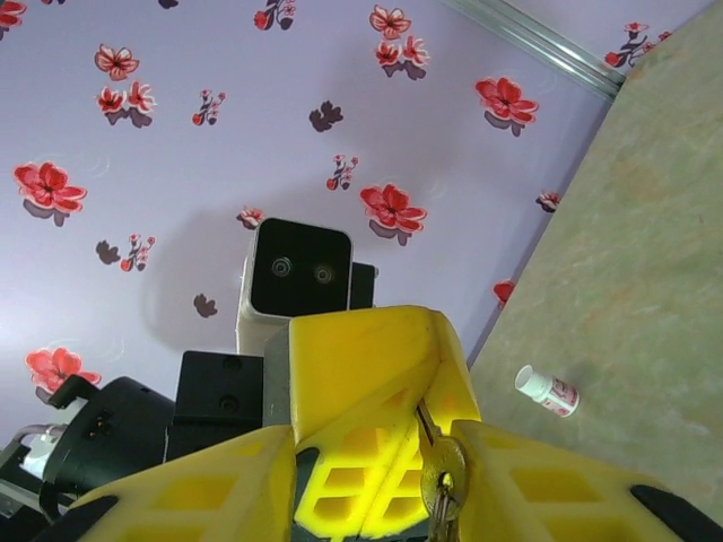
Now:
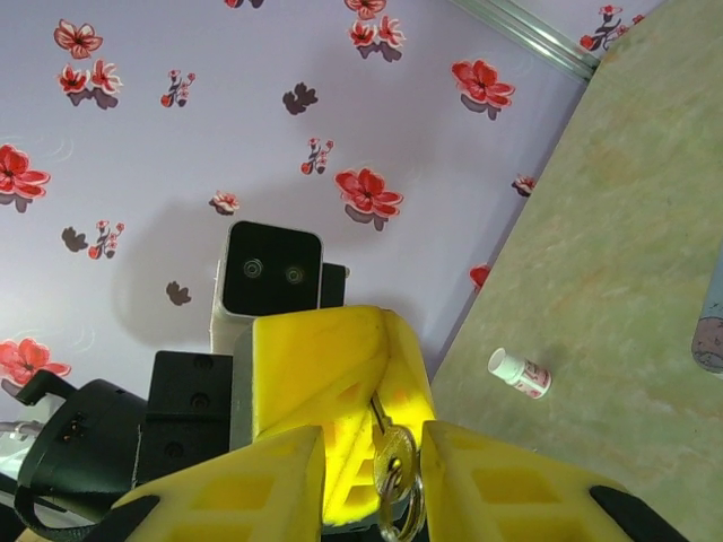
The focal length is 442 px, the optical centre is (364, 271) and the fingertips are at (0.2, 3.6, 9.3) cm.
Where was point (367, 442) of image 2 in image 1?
[412, 451]
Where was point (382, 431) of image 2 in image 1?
[430, 442]
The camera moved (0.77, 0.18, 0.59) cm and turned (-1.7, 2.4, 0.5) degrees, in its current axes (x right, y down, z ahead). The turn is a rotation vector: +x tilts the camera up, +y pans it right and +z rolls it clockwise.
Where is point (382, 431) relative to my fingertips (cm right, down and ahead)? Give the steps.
Same point in image 1: (430, 442)
Lens distortion: small
Corrected for the turn = (430, 442) rotated by (1.7, -2.4, -0.5) degrees = (412, 426)
Shift in x = 412 - 382 = 30 px
Pixels from centre = 412 - 364 = 48 px
Depth = (focal length * move right - pixels from centre * move ahead) / shift = (442 * 0.77 - 48 * 0.59) / 30 = (340.34 - 28.32) / 30 = 312.02 / 30 = 10.4 cm
Right of the camera = (x - centre x) * depth / focal length = (382 - 364) * 10.4 / 442 = 0.4 cm
Down from the camera = (y - centre y) * depth / focal length = (431 - 271) * 10.4 / 442 = 3.8 cm
Offset = (right, down, depth) - fingertips = (0.4, 3.8, 10.4) - (0.2, 3.6, 9.3) = (0.2, 0.2, 1.1) cm
Between the fingers? maybe
